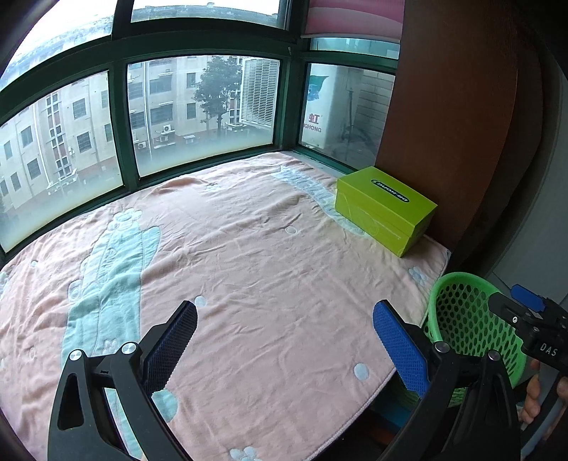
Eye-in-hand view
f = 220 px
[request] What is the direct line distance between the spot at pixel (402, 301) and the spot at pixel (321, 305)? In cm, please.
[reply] 14.6 centimetres
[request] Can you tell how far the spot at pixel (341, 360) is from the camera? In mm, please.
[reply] 250 millimetres
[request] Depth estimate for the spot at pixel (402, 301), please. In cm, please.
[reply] 32.5 centimetres
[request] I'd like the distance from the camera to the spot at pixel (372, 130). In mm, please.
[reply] 1074 millimetres
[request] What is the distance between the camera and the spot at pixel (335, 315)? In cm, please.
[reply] 30.5 centimetres
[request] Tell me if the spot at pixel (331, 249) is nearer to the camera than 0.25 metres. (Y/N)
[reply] N
